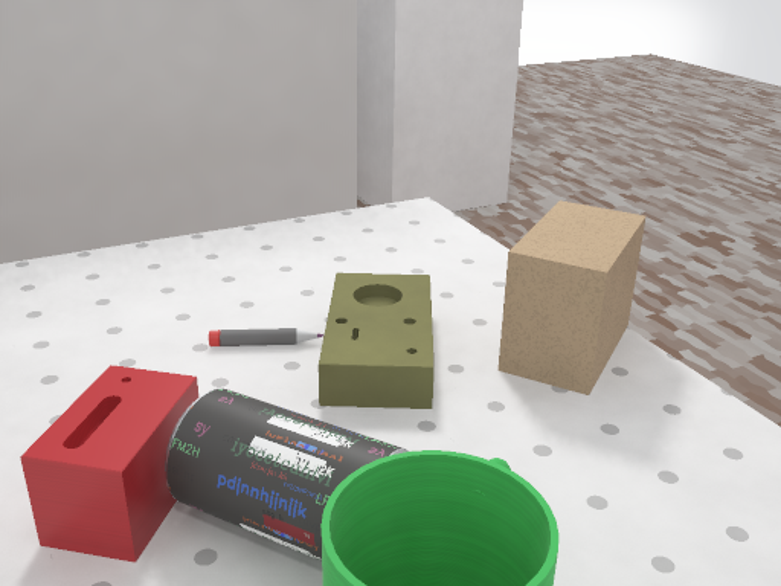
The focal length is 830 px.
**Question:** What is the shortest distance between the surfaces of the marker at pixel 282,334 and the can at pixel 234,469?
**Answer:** 13.7 cm

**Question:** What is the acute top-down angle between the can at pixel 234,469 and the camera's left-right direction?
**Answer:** 28 degrees

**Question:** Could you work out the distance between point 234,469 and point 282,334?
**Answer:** 21.5 cm

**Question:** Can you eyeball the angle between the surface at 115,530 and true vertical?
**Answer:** 0 degrees

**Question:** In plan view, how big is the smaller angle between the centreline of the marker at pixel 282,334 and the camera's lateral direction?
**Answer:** 5 degrees

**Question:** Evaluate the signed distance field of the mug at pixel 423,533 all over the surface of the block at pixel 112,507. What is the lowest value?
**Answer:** 12.3 cm

